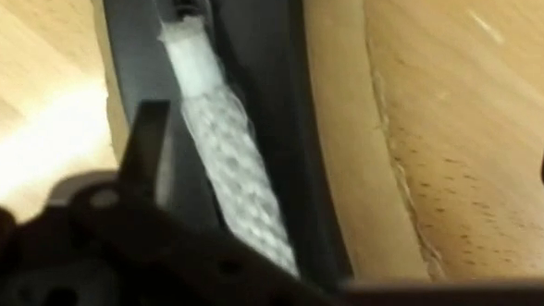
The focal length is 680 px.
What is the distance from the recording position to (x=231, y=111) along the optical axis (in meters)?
0.211

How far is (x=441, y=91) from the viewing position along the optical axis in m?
0.267

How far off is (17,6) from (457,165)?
21.9cm

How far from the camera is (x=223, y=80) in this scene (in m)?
0.209

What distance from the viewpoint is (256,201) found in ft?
0.714

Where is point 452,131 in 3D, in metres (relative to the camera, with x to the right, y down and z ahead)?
(0.072, -0.009, 0.274)

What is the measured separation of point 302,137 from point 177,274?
12.7 cm

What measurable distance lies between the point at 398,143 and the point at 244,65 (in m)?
0.098

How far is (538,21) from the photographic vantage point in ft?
0.808

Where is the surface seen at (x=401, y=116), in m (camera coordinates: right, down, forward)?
(0.052, -0.015, 0.275)

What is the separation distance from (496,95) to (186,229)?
0.636ft

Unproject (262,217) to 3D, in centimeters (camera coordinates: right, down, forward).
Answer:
(-0.3, 2.0, 21.9)

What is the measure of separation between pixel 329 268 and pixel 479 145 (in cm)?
8.9

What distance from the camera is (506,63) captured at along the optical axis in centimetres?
25.6

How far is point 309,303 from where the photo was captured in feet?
0.277

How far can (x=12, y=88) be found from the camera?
352 millimetres

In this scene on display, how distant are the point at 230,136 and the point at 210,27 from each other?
0.113ft

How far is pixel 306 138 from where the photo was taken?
213mm
